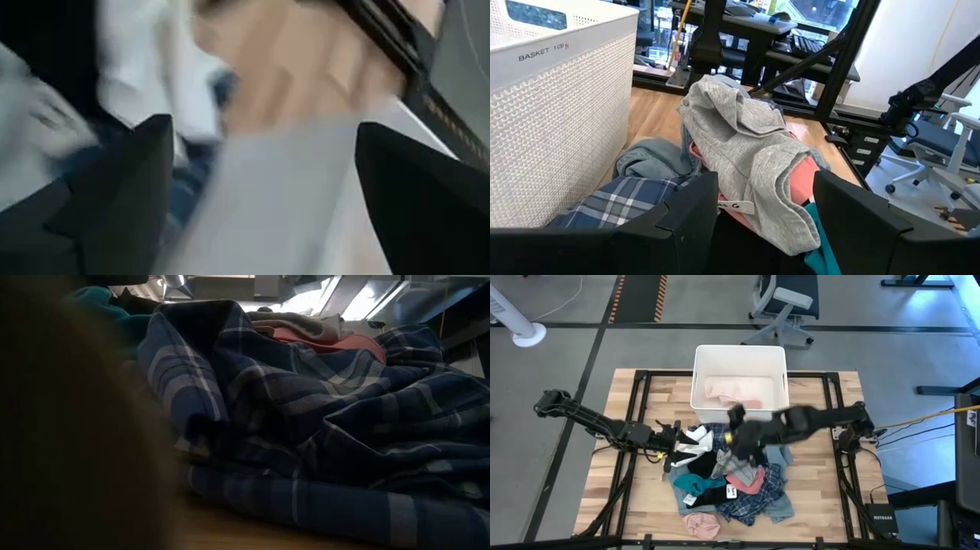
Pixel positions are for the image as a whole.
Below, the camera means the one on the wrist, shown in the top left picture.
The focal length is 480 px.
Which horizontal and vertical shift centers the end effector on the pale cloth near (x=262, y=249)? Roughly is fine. 1 in to the right / 6 in down
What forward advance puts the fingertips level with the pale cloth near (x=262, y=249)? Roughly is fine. about 6 in
